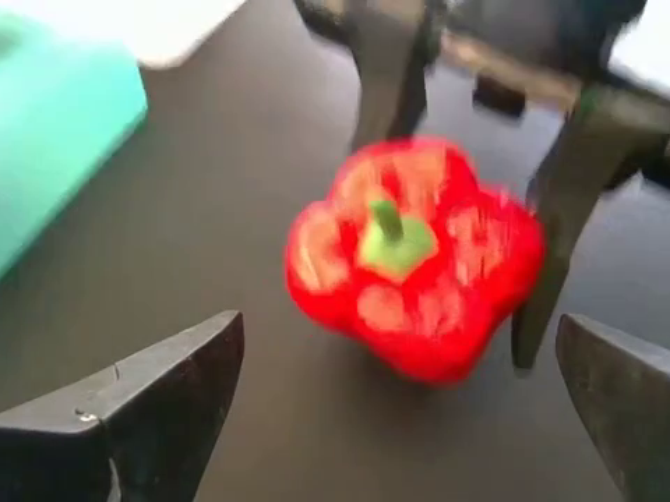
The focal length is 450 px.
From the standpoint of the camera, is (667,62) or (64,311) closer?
(64,311)

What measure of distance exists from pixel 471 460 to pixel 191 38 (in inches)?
11.46

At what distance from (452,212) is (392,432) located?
8.4cm

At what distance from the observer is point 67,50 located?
0.200 m

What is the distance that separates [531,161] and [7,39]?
0.306 m

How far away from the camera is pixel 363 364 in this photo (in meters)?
0.173

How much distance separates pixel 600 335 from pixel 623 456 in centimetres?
2.3

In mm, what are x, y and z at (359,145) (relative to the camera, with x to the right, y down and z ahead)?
(8, -35, 152)

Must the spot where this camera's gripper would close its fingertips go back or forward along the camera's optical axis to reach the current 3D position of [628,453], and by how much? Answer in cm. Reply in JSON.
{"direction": "back", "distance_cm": 2.8}

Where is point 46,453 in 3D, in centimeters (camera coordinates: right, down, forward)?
(-3.2, 2.3, 5.2)

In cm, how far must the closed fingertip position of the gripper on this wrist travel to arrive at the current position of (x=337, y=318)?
2.2

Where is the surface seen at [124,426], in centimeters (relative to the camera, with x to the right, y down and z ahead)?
(-2.9, 2.5, 6.4)

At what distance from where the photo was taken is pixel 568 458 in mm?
149

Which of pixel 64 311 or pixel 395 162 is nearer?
pixel 395 162

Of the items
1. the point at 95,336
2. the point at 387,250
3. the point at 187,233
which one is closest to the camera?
the point at 387,250

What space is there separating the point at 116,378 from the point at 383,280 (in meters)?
0.066

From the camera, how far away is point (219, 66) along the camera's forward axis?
28.3 cm

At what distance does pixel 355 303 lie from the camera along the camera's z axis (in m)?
0.119

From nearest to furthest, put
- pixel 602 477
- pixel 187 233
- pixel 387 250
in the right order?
pixel 387 250 < pixel 602 477 < pixel 187 233

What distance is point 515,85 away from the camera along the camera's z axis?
5.57 inches

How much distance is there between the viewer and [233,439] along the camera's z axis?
0.526ft

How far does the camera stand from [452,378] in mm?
117

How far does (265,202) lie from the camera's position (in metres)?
0.220

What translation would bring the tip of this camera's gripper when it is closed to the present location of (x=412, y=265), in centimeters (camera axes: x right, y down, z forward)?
(0.4, -1.7, 0.9)

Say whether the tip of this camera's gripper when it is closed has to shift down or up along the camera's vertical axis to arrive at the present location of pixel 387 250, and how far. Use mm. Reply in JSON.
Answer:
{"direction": "up", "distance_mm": 21}

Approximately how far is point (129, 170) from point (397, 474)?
192 millimetres

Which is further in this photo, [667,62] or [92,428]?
[667,62]
